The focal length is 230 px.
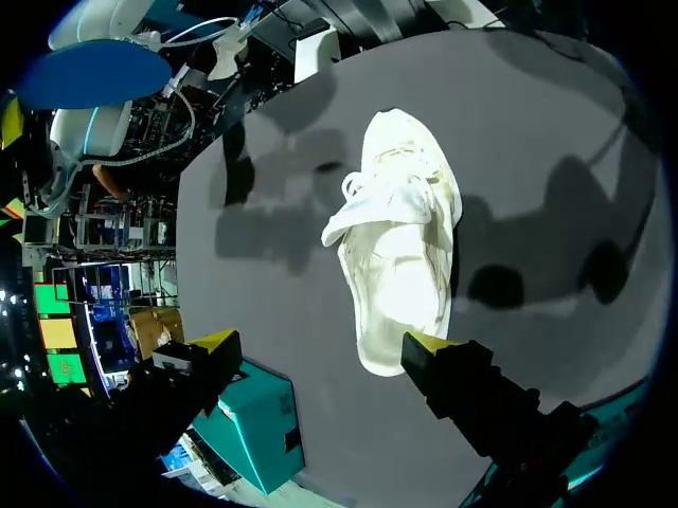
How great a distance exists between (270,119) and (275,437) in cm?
66.0

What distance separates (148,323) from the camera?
85.64 inches

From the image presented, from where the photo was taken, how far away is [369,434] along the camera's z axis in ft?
0.939

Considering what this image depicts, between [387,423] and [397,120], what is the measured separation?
421mm

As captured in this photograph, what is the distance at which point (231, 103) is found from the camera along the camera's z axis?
1.850m

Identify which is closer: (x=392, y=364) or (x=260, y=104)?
(x=392, y=364)

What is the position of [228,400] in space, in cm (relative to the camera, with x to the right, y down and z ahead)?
(-17.5, 25.1, 29.1)

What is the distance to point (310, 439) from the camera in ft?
1.172

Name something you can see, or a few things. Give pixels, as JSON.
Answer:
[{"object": "shoe", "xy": [403, 245]}]

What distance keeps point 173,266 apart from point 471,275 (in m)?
3.572

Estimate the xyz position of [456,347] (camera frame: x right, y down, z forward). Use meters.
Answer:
(0.049, 0.037, 0.072)

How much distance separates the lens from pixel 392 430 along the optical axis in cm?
26.4

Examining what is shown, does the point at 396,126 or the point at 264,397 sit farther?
the point at 264,397

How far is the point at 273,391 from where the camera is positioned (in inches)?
13.62

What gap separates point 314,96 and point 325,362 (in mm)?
474

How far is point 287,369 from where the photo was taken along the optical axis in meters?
0.384

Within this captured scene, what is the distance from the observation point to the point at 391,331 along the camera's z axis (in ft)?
0.629

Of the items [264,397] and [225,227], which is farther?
[225,227]
